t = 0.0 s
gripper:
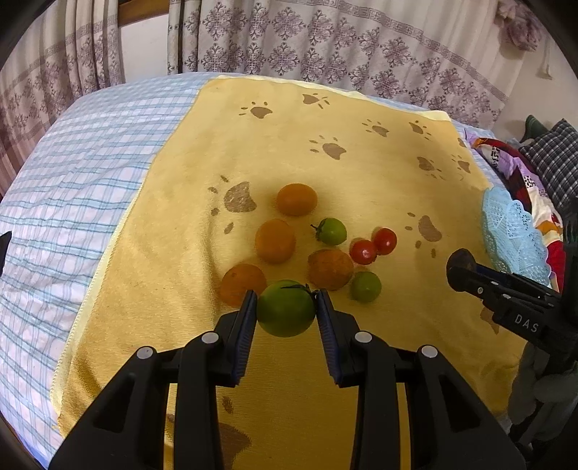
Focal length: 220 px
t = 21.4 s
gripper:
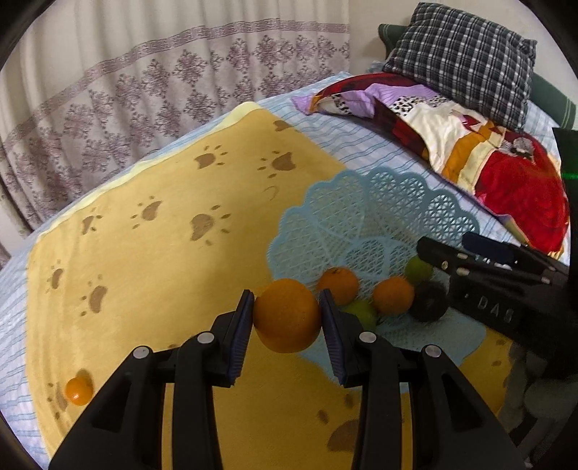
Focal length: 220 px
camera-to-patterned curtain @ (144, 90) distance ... 18.5 inches
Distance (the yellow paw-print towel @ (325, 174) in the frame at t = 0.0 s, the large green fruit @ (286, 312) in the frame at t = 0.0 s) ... 8.8 inches
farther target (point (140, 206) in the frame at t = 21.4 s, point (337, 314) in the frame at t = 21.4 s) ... point (140, 206) in the frame at t = 21.4 s
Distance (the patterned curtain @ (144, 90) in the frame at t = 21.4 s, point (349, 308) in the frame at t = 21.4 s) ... 30.6 inches
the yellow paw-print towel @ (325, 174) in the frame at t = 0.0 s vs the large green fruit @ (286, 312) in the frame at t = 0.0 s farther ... the yellow paw-print towel
